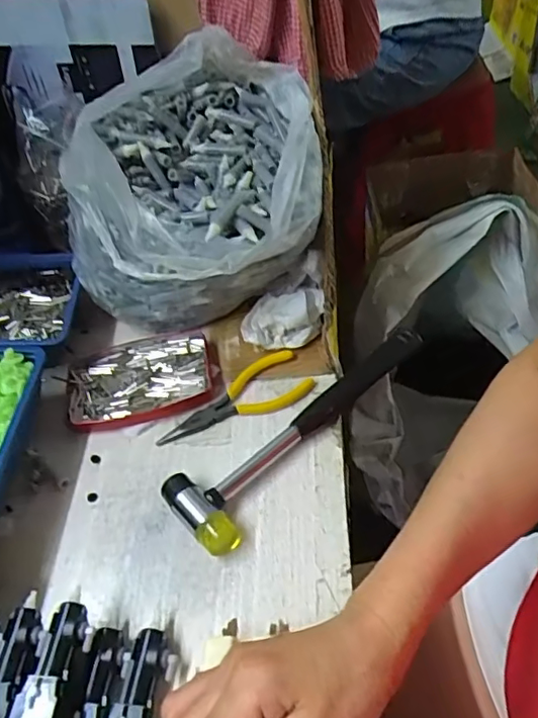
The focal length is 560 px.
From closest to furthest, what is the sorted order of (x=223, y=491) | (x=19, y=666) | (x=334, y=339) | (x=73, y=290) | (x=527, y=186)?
(x=19, y=666) < (x=223, y=491) < (x=334, y=339) < (x=73, y=290) < (x=527, y=186)

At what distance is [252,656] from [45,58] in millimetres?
573

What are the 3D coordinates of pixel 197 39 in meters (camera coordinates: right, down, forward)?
(-0.062, -0.275, 0.487)

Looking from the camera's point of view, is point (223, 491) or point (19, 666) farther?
point (223, 491)

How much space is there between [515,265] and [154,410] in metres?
0.480

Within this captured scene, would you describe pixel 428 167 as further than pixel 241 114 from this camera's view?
Yes

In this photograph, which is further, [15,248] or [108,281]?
[15,248]

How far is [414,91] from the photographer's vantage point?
1.131 meters

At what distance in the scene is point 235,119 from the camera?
49.8 cm

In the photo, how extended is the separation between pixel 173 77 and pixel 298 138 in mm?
143

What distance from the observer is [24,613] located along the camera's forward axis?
331 millimetres

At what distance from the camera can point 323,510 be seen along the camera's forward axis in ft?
1.257

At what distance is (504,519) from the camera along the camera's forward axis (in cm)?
31.9

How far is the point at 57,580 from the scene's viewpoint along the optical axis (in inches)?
14.78

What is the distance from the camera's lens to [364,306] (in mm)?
656

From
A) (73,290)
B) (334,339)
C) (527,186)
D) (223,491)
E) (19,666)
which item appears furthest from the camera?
(527,186)

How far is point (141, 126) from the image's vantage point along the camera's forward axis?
50.6 centimetres

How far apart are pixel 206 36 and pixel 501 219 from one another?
38.0 centimetres

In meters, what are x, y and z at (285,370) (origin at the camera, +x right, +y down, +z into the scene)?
(0.014, 0.010, 0.471)

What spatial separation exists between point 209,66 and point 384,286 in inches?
11.64

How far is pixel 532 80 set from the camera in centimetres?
176.7

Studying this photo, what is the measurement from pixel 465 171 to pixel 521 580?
1010mm

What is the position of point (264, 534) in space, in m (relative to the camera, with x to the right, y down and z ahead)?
(-0.003, 0.117, 0.377)
